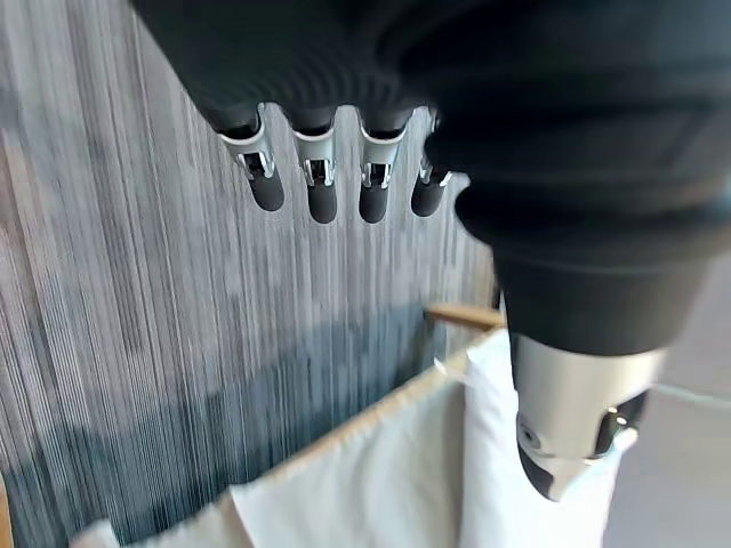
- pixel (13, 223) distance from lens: 0.437 metres.
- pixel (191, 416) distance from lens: 0.630 metres.
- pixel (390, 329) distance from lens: 0.995 metres.
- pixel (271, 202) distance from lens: 0.158 metres.
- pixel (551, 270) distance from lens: 0.064 metres.
